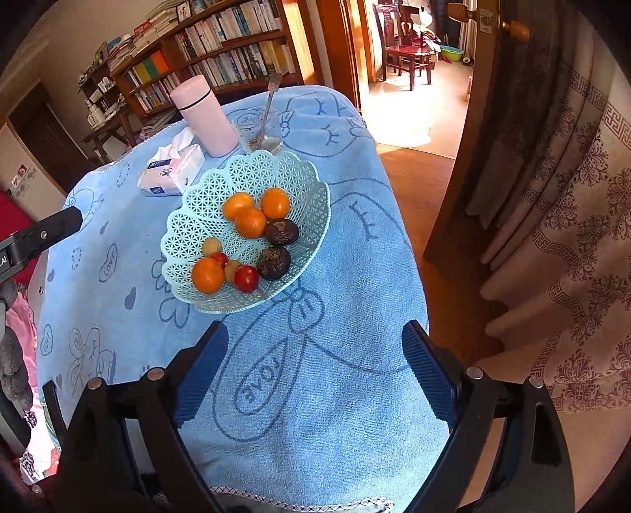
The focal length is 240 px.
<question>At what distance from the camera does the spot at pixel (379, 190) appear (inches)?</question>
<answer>10.6 inches.</answer>
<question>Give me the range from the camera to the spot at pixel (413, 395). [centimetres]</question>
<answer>17.3 centimetres.</answer>
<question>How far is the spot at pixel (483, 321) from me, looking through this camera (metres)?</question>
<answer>0.762 metres.</answer>
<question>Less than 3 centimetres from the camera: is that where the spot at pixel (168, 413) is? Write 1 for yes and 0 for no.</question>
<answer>0</answer>
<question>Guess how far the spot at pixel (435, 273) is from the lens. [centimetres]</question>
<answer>90.8 centimetres.</answer>
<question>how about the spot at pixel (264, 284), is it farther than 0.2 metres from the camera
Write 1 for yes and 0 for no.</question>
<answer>1</answer>
